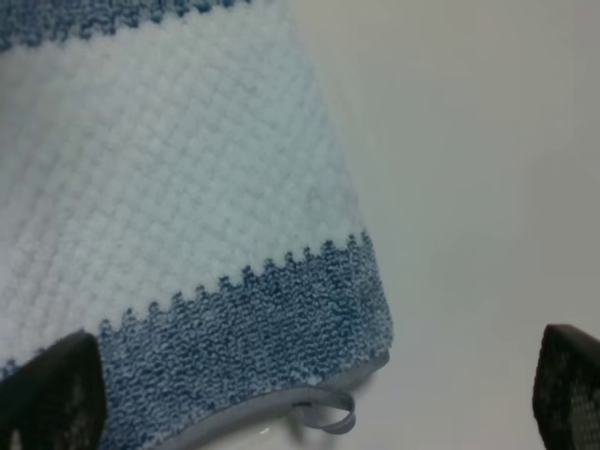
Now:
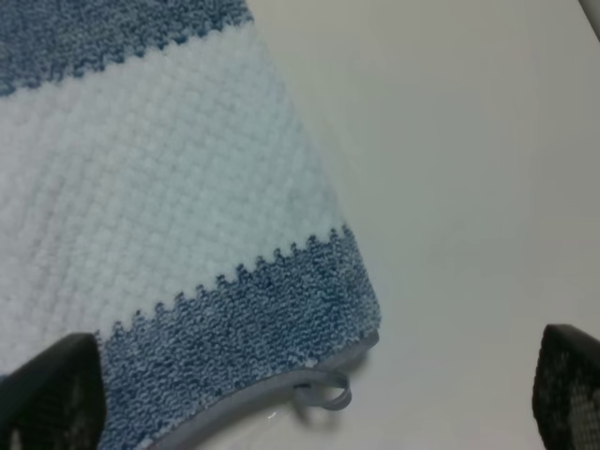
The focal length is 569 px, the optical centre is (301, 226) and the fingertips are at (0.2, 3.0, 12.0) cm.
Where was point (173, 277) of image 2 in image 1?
[172, 274]
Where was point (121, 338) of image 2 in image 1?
[108, 339]
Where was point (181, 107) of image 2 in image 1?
[197, 84]
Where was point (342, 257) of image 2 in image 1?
[358, 267]
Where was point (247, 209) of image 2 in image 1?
[261, 205]
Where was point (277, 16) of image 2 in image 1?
out of view
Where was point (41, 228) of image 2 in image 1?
[29, 207]
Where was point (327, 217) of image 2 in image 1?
[346, 221]
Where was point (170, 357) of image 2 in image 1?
[161, 364]
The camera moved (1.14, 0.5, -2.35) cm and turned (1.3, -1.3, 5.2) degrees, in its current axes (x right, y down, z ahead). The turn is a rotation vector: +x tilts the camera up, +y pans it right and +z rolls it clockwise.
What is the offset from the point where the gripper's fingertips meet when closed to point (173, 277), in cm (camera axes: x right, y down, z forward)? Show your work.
In image 1: (172, 274)
Lens distortion: small
Without the rotation = (172, 274) rotated by (-1.3, 1.3, -5.2) degrees = (191, 298)
Parallax in y = 298 - 277 = 21 px
Pixels from centre = 298 - 226 = 72 px
Depth = (focal length * move down - pixels from centre * move ahead) / parallax = (569 * 0.5 - 72 * (-2.35)) / 21 = (284.5 - (-169.2)) / 21 = 453.7 / 21 = 21.6 cm
Right of the camera = (x - centre x) * depth / focal length = (173 - 301) * 21.6 / 569 = -4.9 cm
Down from the camera = (y - centre y) * depth / focal length = (277 - 226) * 21.6 / 569 = 1.9 cm
From the fingertips = (right, down, depth) - fingertips = (-4.9, 1.9, 21.6) - (0.2, 3.0, 12.0) = (-5.1, -1.1, 9.6) cm
Between the fingers? no
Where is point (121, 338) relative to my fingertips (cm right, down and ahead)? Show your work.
In image 1: (108, 339)
Lens distortion: small
Without the rotation = (108, 339) rotated by (-1.3, 1.3, -5.2) degrees = (133, 368)
Parallax in y = 368 - 338 = 30 px
Pixels from centre = 368 - 226 = 142 px
Depth = (focal length * move down - pixels from centre * move ahead) / parallax = (569 * 0.5 - 142 * (-2.35)) / 30 = (284.5 - (-333.7)) / 30 = 618.2 / 30 = 20.6 cm
Right of the camera = (x - centre x) * depth / focal length = (121 - 301) * 20.6 / 569 = -6.5 cm
Down from the camera = (y - centre y) * depth / focal length = (338 - 226) * 20.6 / 569 = 4.1 cm
From the fingertips = (right, down, depth) - fingertips = (-6.5, 4.1, 20.6) - (0.2, 3.0, 12.0) = (-6.7, 1.1, 8.6) cm
Between the fingers? no
